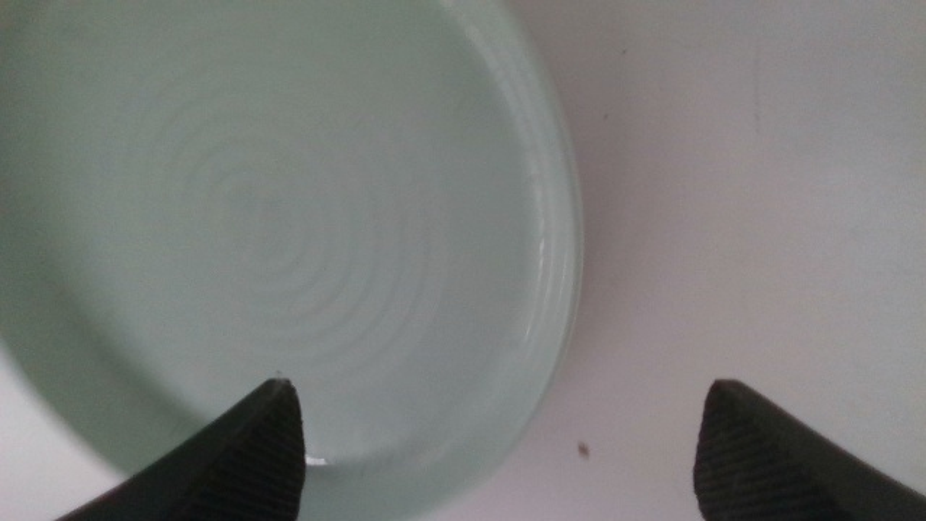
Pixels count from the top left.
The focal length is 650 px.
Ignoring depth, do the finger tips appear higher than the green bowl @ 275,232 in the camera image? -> no
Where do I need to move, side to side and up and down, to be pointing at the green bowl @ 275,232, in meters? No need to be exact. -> left 0.07 m and up 0.01 m
